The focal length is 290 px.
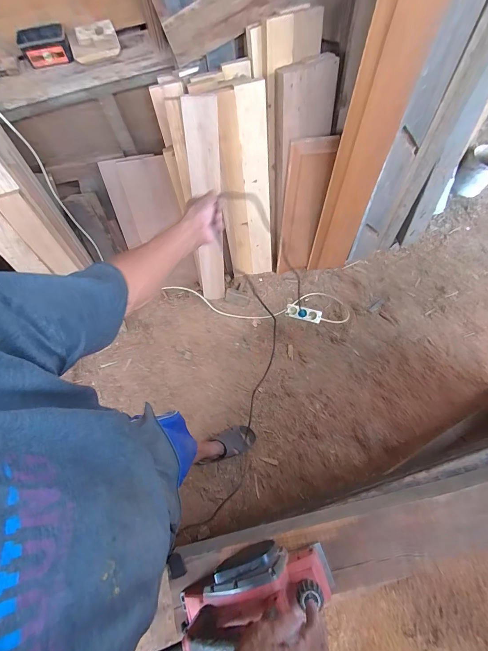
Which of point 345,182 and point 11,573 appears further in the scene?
point 345,182

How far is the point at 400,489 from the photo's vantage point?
59.5 centimetres

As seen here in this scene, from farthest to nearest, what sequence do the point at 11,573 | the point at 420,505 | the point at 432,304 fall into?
the point at 432,304 > the point at 420,505 > the point at 11,573

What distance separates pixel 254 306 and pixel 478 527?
1.117m

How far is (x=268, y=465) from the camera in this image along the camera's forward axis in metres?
1.198

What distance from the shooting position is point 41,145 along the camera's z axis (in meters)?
1.188

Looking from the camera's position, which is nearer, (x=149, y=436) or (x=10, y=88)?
(x=149, y=436)

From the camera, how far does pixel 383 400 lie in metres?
1.257

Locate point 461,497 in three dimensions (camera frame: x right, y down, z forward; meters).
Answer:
(0.416, 0.332, 0.520)

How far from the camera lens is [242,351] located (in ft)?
4.491

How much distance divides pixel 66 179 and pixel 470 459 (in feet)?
5.288

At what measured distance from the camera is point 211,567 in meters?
0.510

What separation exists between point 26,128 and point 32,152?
0.108 meters

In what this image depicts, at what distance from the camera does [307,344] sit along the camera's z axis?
1379 millimetres

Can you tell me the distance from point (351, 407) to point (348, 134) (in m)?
1.065

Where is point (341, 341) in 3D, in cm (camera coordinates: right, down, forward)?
(47.3, 9.6, 138.6)

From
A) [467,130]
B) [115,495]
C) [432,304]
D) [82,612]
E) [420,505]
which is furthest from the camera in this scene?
[432,304]

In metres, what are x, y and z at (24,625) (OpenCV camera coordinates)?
(-0.141, 0.195, 0.167)

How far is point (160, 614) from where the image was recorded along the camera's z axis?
1.804 feet

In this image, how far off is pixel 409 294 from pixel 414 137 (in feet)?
2.223

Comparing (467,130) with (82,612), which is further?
(467,130)

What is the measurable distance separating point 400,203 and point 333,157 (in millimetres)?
412

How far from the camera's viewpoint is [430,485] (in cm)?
58.1
